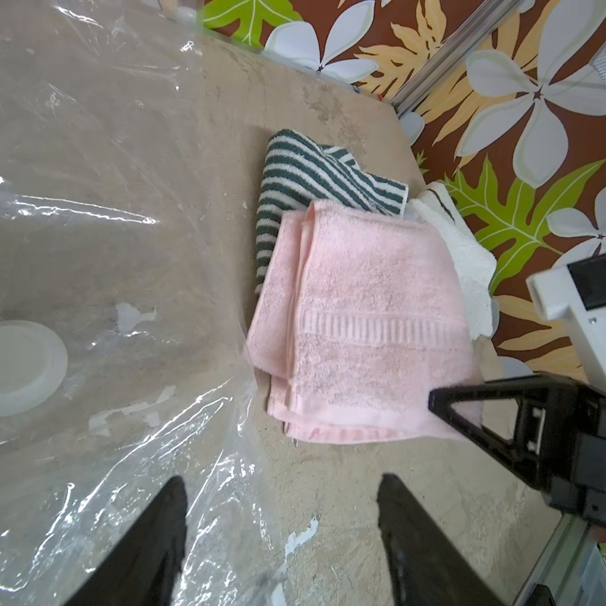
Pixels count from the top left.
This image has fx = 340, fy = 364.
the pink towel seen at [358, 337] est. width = 0.184 m.
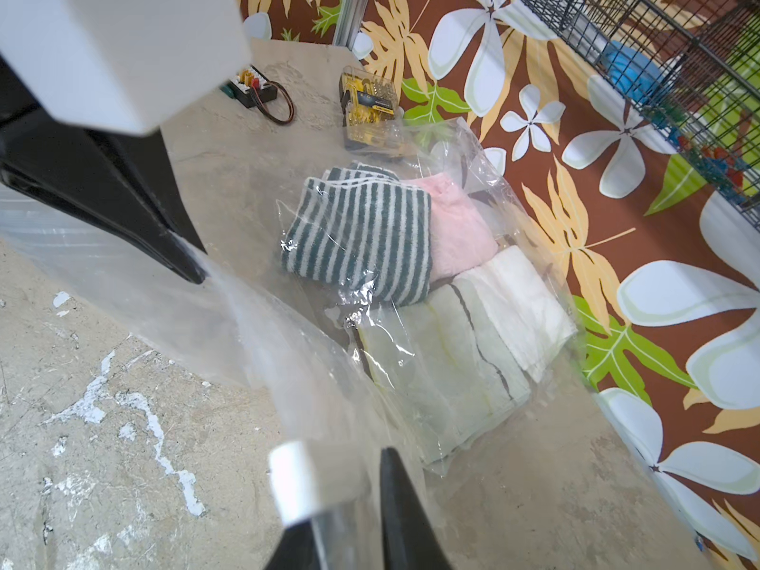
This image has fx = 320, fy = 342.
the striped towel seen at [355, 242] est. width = 0.176 m.
